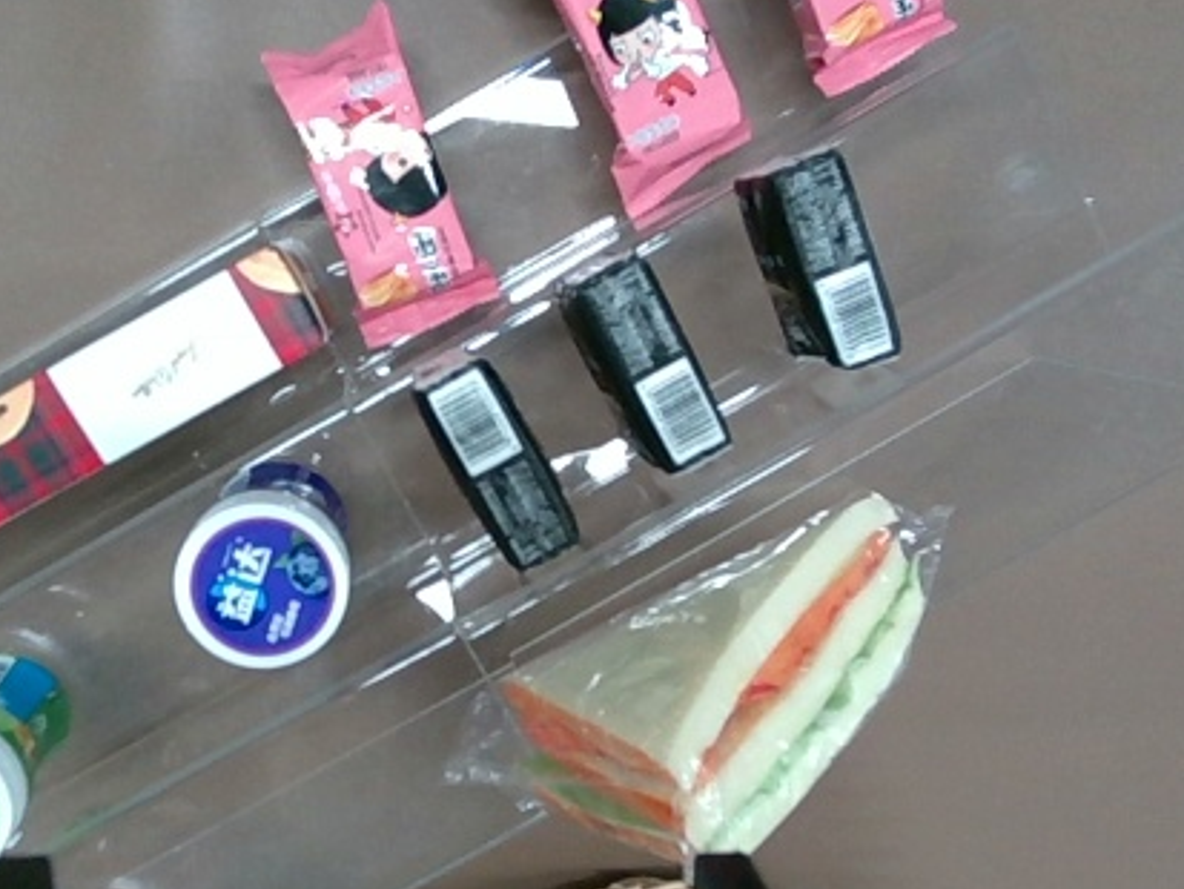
Guess the length of the sandwich seen at (680, 726).
Answer:
I make the sandwich seen at (680, 726) about 13.5 cm.
